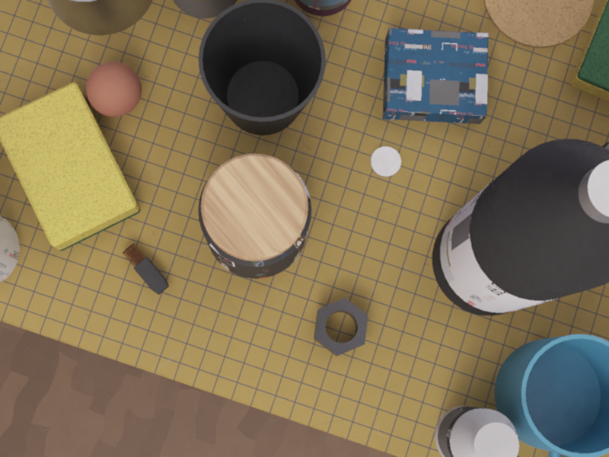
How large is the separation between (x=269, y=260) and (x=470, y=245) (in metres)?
0.142

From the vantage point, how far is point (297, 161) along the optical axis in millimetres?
830

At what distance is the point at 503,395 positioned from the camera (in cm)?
77.8

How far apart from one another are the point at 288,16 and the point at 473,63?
16.0cm

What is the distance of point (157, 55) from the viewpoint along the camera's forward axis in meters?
0.838

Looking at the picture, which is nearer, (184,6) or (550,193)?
(550,193)

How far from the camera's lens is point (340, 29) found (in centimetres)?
84.7

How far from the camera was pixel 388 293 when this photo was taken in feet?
2.680

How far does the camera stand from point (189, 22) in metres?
0.843

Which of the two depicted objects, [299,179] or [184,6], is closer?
[299,179]

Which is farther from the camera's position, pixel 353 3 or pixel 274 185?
pixel 353 3

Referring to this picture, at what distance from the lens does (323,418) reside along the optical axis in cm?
80.1

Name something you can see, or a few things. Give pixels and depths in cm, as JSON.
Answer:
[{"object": "jar", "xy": [255, 215], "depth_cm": 70.8}, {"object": "sponge", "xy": [66, 167], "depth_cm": 79.1}]

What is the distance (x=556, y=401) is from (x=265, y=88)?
33.6 centimetres

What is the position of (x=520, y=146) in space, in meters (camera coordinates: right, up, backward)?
(0.174, 0.066, -0.838)

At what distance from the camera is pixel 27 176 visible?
789 mm

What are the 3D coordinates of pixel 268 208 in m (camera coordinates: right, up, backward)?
(-0.025, 0.014, -0.709)

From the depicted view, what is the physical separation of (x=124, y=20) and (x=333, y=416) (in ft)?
1.152
